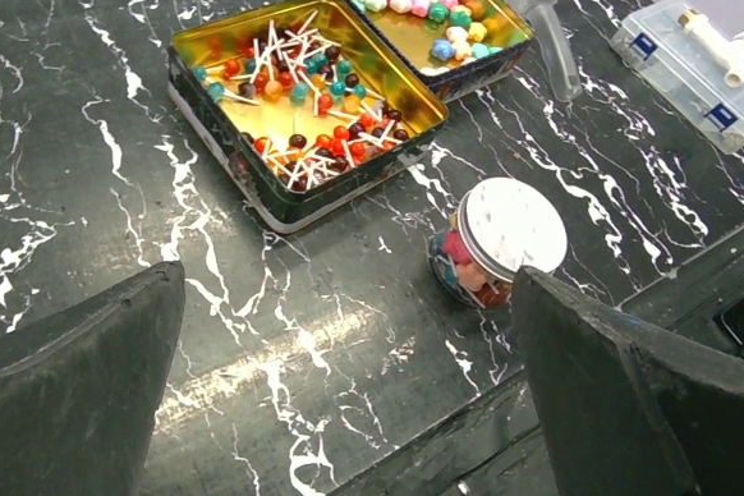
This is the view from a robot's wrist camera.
width (the round lid located at 513,220): 8 centimetres.
